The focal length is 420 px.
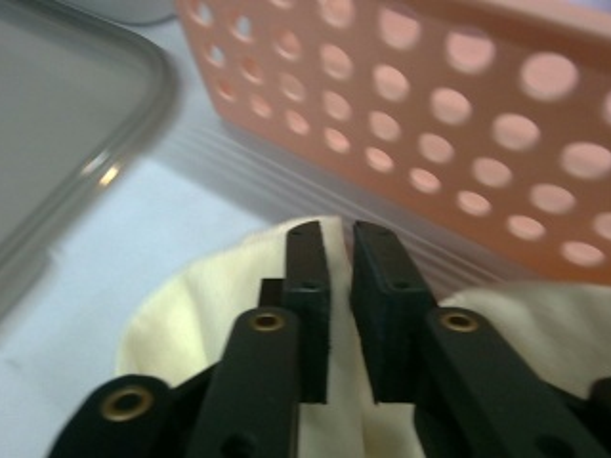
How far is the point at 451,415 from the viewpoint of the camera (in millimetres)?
61

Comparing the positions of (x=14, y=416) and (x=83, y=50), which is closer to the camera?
(x=14, y=416)

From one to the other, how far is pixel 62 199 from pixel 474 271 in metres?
0.147

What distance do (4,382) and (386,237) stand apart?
0.120 m

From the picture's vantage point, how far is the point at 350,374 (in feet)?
0.298

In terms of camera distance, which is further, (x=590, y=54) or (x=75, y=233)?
(x=75, y=233)

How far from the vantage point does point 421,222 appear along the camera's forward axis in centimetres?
13.9

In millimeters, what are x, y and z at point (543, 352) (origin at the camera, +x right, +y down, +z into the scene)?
(53, 28, 93)

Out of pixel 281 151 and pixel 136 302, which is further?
pixel 281 151

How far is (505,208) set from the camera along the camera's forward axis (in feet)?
0.365

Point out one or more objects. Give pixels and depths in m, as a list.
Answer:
- cream sock (212,287): 0.102 m

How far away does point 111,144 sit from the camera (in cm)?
16.1

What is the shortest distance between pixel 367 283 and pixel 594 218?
0.057 meters

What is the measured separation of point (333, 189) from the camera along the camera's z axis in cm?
14.8

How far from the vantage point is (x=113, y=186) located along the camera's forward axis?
0.154 m

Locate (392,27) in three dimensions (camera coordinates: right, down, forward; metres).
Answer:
(0.018, -0.041, 0.085)

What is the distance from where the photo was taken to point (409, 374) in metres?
0.076

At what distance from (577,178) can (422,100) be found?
3.7 centimetres
